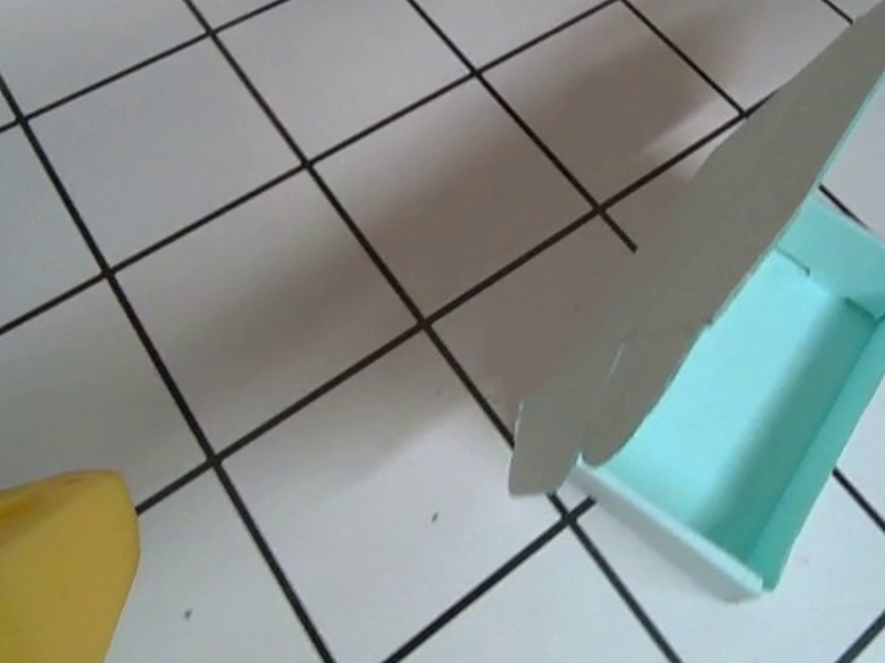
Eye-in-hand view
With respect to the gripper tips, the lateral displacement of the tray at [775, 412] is 109 mm right.
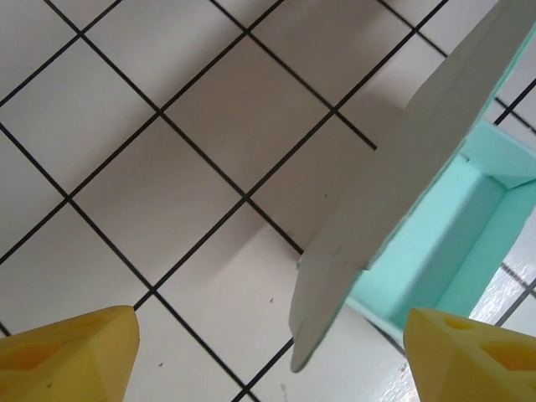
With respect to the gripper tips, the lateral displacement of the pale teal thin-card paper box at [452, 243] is 139 mm right.
